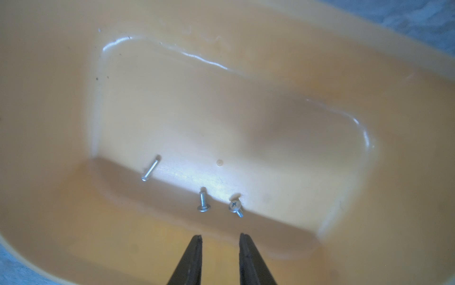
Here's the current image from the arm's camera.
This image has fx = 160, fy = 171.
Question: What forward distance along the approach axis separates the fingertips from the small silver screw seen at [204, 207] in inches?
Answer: 2.0

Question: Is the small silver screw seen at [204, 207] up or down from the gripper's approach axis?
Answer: down

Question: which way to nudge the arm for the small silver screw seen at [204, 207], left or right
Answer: left

